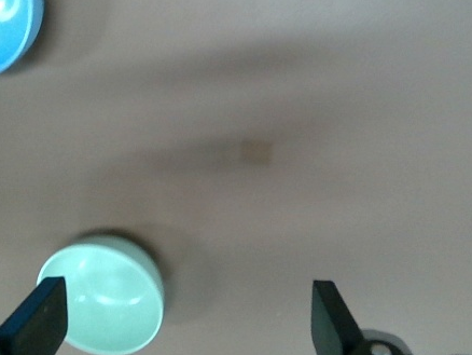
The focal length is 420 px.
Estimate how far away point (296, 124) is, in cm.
39.1
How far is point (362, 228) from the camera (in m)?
0.41
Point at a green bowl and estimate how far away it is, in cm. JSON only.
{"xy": [106, 296], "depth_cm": 45.8}
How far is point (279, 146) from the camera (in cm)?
40.0
